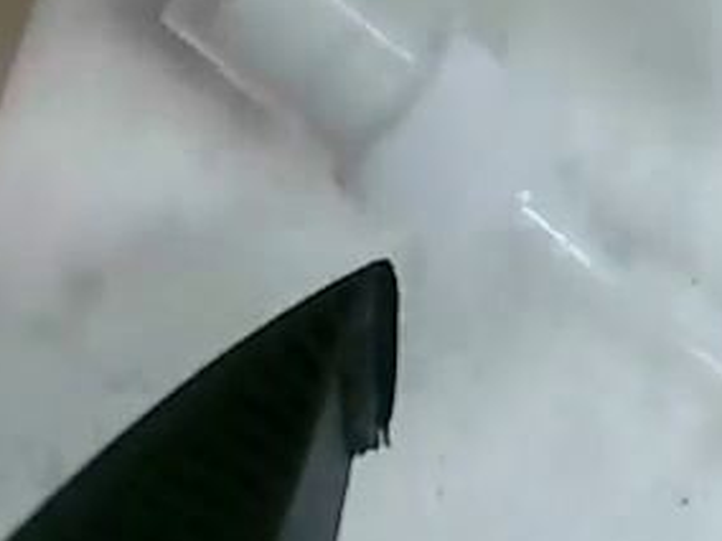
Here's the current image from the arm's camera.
Operator: What distance is pixel (418, 460) from the camera at?
Robot: 0.172 metres
Operator: Need depth of pixel (138, 250) from the camera.
Robot: 0.161 metres
Operator: how far is it pixel (74, 46) to pixel (405, 392)
Robot: 0.066 metres
Operator: Give the 3D distance separating pixel (250, 219) and pixel (453, 257).
Robot: 0.028 metres
